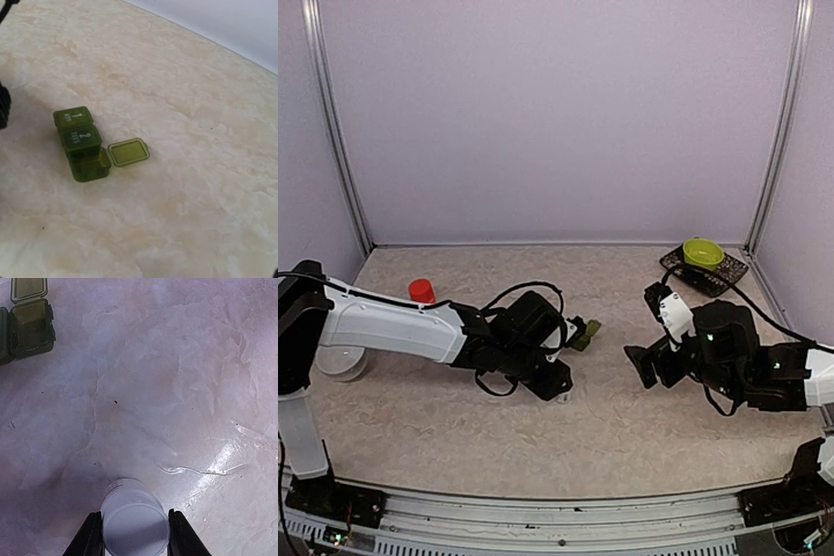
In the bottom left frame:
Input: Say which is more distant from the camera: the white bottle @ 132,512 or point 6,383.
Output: Point 6,383.
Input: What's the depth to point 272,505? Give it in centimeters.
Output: 15.4 centimeters.
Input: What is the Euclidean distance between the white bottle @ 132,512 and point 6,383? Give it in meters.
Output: 0.123 meters.
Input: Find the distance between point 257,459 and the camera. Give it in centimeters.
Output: 15.6 centimeters.
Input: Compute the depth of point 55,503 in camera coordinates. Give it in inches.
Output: 5.1 inches.
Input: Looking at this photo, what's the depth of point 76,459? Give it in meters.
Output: 0.136 meters.
